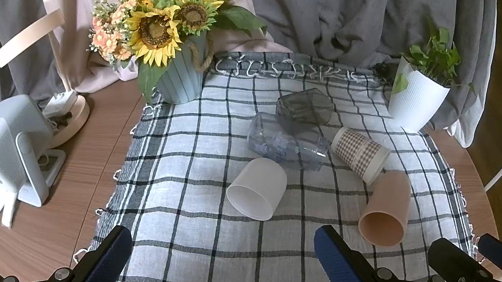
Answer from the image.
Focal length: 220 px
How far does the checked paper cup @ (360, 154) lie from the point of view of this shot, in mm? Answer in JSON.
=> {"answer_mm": 301}
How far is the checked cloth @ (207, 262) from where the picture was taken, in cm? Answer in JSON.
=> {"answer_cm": 27.2}
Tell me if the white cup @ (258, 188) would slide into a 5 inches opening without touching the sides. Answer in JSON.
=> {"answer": true}
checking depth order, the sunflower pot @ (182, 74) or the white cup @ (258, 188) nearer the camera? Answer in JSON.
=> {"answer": "white cup"}
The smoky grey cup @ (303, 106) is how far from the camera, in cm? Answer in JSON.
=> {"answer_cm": 37.7}
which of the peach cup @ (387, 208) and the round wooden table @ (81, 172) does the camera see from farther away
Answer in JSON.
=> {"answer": "round wooden table"}
